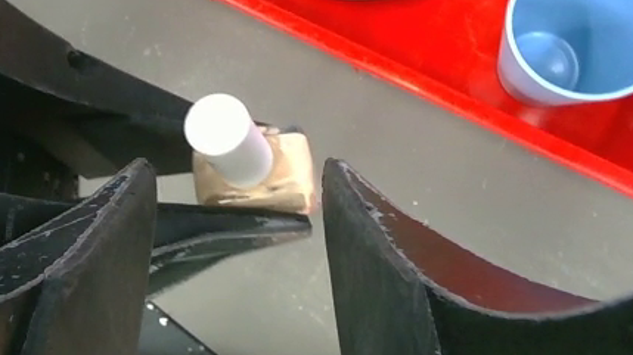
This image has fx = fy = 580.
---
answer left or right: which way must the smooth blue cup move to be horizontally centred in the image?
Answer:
Left.
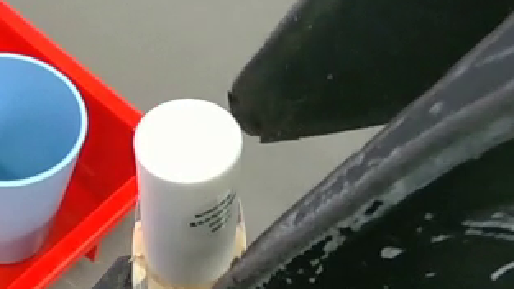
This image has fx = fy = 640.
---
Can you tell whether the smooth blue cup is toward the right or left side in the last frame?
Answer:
Left.
